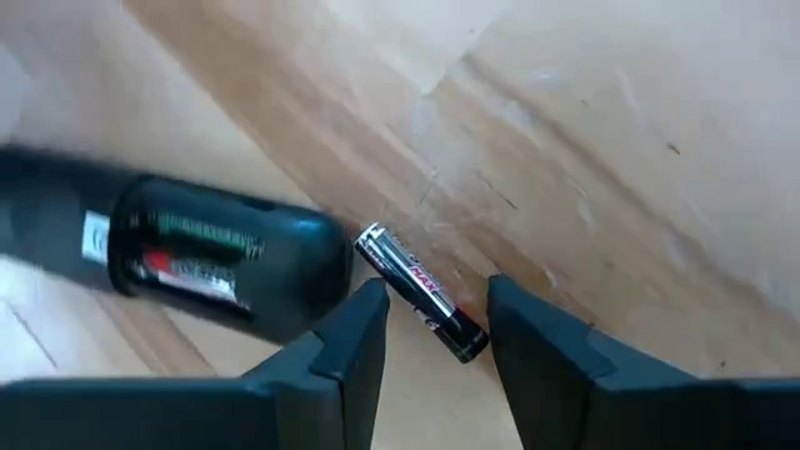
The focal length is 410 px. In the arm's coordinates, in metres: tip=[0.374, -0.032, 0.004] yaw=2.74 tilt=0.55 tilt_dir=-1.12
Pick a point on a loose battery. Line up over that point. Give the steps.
Loose battery: pixel (421, 291)
Spot straight below the gripper: (440, 298)
Error right in the image ≈ 0.002 m
Error up in the image ≈ 0.005 m
Image right, in the arm's axes = (cos(yaw), sin(yaw)) = (cos(2.74), sin(2.74)) = (-0.920, 0.391)
Image up, in the arm's axes = (-sin(yaw), cos(yaw)) = (-0.391, -0.920)
Move = error right * image right + error up * image up = 0.002 * (-0.920, 0.391) + 0.005 * (-0.391, -0.920) = (-0.004, -0.004) m
Target = tip + move = (0.374, -0.032) + (-0.004, -0.004) = (0.370, -0.036) m
Length of the move = sqrt((-0.004)^2 + (-0.004)^2) = 0.006 m
Lined up before the move (within 0.02 m)? 0.006 < 0.02, so yes
